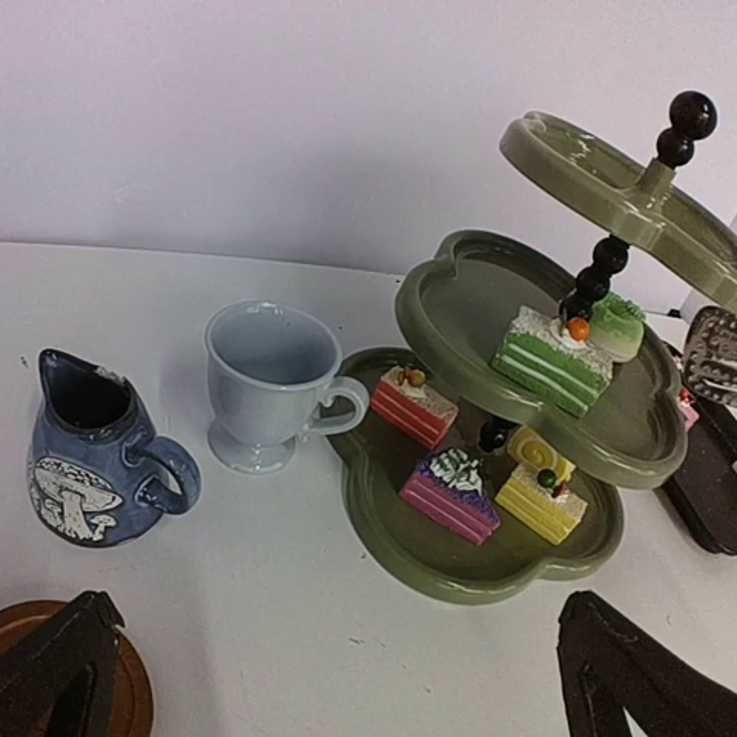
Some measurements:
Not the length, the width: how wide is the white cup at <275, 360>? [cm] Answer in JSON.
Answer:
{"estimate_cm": 8.9}
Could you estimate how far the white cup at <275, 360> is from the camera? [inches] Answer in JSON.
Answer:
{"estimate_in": 14.2}
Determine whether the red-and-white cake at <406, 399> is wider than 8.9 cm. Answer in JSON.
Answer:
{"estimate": false}
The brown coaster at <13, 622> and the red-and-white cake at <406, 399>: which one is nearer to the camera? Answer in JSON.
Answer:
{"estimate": "brown coaster"}
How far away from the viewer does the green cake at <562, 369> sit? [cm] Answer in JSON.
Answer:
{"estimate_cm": 27.4}
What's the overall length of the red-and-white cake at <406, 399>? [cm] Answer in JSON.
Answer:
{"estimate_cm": 6.5}
